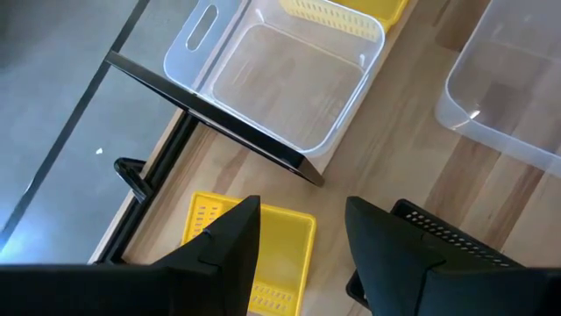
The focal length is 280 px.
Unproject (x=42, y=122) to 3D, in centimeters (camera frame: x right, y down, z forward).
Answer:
(-151.9, -24.1, 177.5)

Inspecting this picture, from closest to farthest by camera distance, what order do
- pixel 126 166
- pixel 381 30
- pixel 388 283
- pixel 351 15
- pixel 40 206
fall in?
pixel 388 283 < pixel 381 30 < pixel 351 15 < pixel 126 166 < pixel 40 206

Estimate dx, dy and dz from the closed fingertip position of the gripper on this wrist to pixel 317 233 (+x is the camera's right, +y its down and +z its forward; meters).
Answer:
(0.035, 0.074, 0.254)

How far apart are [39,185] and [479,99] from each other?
2.204 meters

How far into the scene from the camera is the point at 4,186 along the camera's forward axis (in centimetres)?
176.7

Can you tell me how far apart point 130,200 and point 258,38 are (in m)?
0.305

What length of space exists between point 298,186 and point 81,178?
1725 mm

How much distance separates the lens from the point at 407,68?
365mm

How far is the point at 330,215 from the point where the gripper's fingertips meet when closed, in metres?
0.263

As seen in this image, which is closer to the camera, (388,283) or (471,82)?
(388,283)

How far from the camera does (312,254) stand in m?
0.361

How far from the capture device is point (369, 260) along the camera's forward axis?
0.085 m

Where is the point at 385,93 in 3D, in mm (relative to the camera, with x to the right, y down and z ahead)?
(133, -87, 368)

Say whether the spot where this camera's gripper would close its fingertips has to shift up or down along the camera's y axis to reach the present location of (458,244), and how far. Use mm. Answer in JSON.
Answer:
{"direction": "down", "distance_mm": 68}

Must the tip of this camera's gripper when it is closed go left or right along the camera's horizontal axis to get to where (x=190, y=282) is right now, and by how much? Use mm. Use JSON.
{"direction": "left", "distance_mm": 24}

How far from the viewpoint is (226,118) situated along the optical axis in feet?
0.713

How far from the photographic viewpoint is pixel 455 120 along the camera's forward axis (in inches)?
12.35

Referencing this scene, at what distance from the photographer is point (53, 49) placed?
1854 mm

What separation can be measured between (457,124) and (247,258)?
0.321 meters

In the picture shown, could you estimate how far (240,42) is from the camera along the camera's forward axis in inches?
15.10

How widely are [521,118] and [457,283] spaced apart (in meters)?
0.373

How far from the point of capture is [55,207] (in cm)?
164.3

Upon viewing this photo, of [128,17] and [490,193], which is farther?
[128,17]

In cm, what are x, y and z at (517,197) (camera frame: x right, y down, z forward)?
(26.2, 4.1, 31.3)

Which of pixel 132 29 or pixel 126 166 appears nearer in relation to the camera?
pixel 126 166

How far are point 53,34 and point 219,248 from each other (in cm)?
251.5

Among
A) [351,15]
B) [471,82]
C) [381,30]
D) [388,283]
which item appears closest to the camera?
[388,283]
